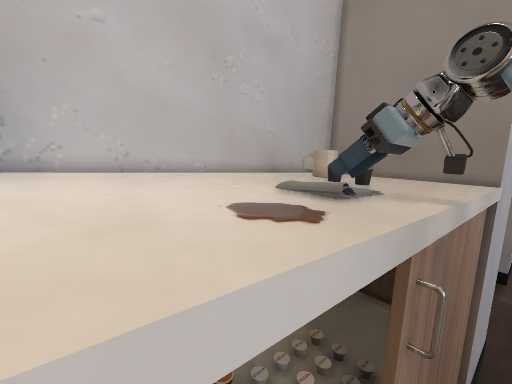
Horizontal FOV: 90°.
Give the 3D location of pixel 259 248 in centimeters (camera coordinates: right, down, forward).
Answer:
(0.2, 3.4, 15.2)

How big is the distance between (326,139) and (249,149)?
18.93 inches

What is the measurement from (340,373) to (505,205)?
1.015 metres

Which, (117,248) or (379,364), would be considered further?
(379,364)

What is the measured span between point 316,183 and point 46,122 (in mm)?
562

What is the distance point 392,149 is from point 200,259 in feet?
1.202

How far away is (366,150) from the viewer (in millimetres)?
397

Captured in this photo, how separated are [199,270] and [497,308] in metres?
2.557

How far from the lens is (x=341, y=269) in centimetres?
16.1

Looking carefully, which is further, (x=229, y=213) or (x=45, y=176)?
(x=45, y=176)

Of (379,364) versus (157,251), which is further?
(379,364)

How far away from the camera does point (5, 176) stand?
44.0cm

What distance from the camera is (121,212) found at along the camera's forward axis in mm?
224

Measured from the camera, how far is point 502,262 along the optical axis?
7.211ft

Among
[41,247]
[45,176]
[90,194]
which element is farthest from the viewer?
[45,176]

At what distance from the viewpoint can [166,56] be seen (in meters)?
0.677

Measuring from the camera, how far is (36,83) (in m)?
0.515

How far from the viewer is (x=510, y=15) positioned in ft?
2.523

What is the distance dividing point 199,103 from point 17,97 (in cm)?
40.1

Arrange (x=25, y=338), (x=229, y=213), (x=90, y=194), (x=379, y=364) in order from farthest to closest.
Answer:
(x=379, y=364) → (x=90, y=194) → (x=229, y=213) → (x=25, y=338)

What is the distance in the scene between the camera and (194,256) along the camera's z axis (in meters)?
0.135

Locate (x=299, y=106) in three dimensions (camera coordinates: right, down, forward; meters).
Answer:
(0.179, -0.352, 1.055)

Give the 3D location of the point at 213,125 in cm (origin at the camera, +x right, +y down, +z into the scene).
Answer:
(-13.2, -20.7, 79.8)
